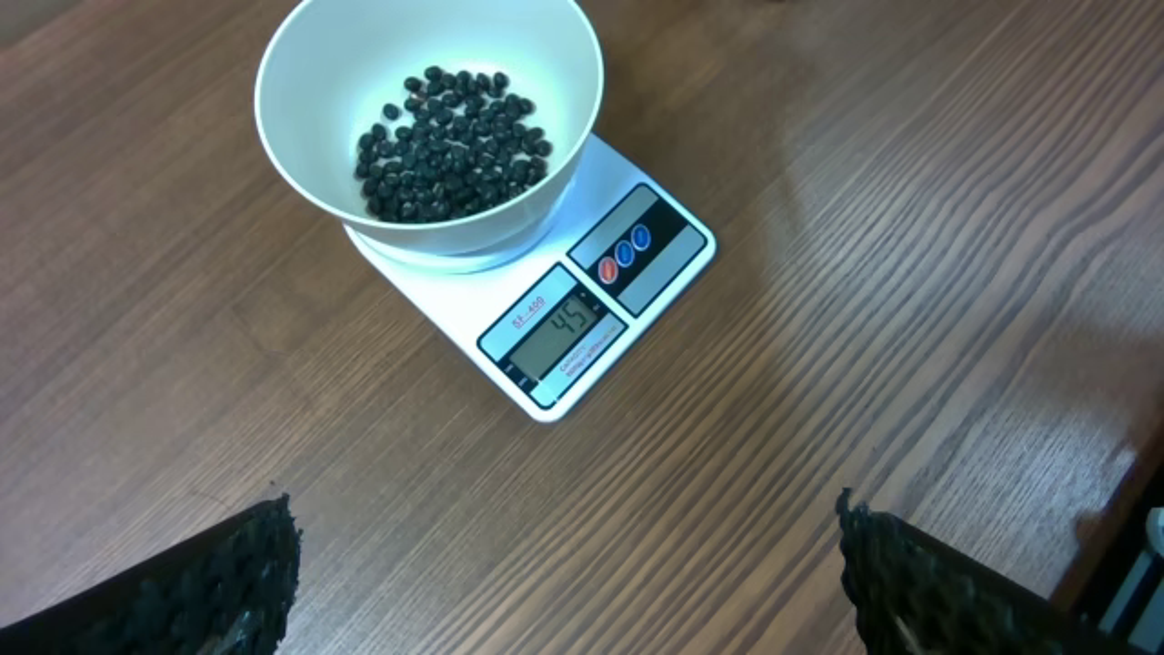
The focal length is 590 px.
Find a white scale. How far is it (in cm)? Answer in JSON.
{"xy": [542, 302], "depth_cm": 33.3}
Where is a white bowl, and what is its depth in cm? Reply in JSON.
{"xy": [350, 46], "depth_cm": 32.4}
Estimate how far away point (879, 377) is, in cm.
34.4
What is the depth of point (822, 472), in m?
0.327
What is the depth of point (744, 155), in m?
0.390
